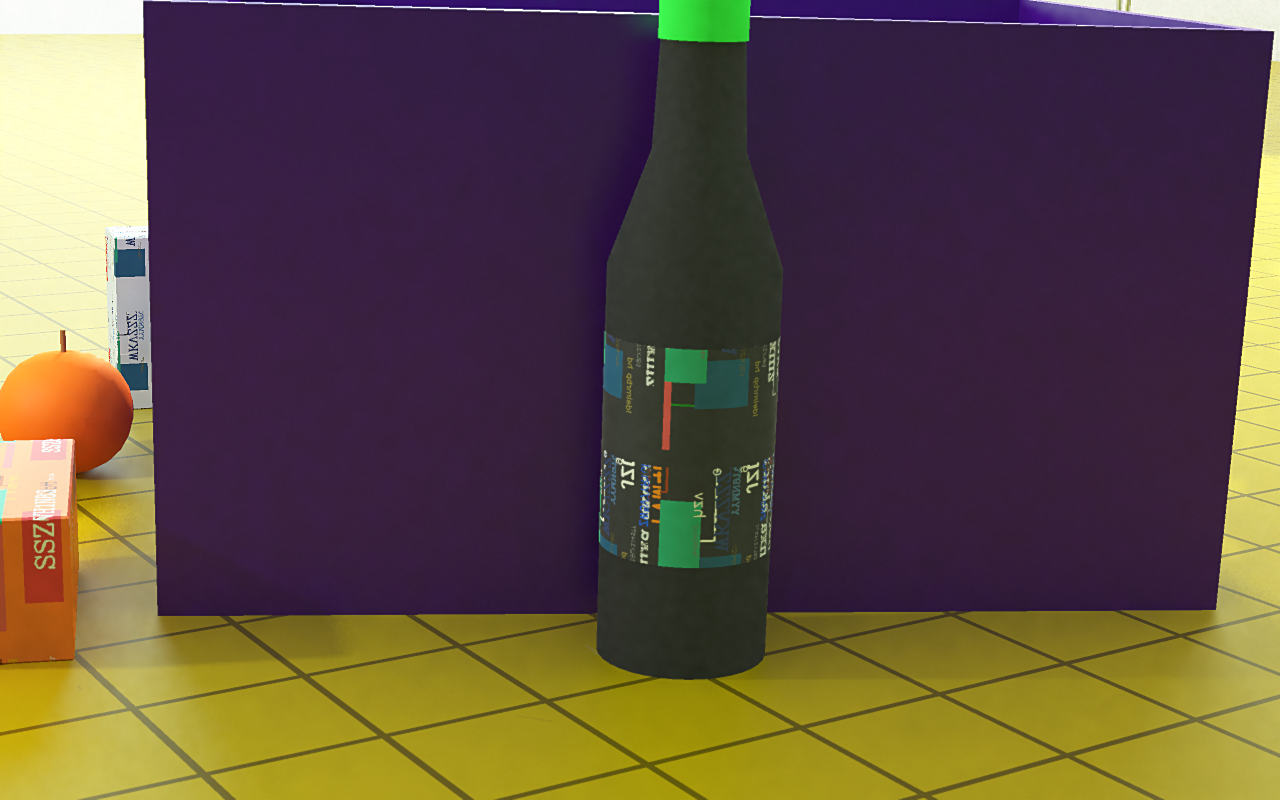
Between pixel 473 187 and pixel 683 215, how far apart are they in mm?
90

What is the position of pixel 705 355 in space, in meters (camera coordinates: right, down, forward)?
(0.022, -0.015, 0.665)

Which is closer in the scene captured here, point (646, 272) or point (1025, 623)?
point (646, 272)

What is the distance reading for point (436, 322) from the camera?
2.369ft

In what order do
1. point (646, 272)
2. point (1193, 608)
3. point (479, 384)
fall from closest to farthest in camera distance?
1. point (646, 272)
2. point (479, 384)
3. point (1193, 608)

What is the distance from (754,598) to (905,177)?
0.16 meters

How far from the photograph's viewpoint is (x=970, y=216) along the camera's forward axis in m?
0.73

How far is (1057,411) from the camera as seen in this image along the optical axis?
755mm

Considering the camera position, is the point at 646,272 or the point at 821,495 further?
the point at 821,495

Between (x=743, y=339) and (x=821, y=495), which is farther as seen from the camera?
(x=821, y=495)

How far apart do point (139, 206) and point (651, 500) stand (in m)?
1.17

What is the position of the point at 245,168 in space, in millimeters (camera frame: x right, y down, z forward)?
(-137, -80, 703)

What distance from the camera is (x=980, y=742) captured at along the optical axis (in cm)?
64.5

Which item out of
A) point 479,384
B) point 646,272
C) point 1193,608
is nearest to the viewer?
point 646,272

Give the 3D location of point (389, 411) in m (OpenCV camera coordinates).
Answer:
(-0.090, 0.004, 0.728)

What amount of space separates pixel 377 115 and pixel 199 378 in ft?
0.37

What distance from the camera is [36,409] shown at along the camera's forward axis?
0.89 metres

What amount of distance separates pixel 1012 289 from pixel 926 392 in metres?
0.05

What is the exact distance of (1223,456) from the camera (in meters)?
0.77

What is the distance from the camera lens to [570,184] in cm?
71.6

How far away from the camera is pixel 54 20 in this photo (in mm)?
4069

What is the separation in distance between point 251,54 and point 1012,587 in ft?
1.12

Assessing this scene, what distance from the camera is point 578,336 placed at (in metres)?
0.73
